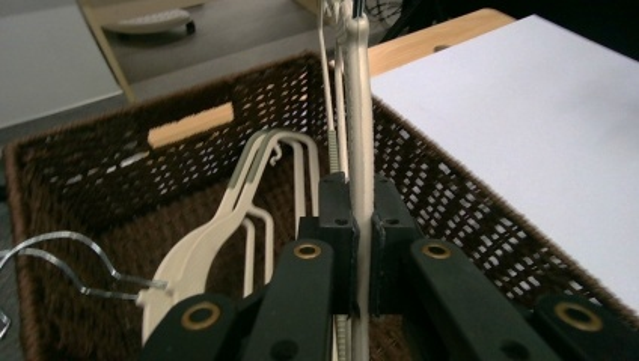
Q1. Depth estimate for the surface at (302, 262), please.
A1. That's 0.069 m.

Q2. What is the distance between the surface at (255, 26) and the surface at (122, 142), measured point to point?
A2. 1.751 m or so.

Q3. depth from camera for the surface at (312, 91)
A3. 0.348 m.

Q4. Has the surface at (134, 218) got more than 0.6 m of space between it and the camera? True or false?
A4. false

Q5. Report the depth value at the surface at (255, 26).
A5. The surface at (255, 26) sits about 1.803 m away.

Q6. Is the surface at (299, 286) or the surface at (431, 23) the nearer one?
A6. The surface at (299, 286), it seems.

